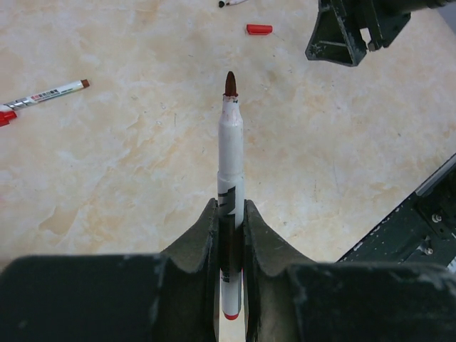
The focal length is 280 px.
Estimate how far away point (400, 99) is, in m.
0.485
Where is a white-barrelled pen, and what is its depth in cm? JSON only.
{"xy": [230, 176], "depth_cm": 10.1}
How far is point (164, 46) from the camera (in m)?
0.397
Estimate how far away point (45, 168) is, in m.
0.323
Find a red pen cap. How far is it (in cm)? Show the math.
Position in the image: (255, 30)
Edge pixels: (246, 29), (272, 29)
Apparent size = 272 - 246 = 26 px
True size ~ 4.2 cm
Depth = focal length * true size / apparent size = 280 * 4.2 / 26 = 45.2 cm
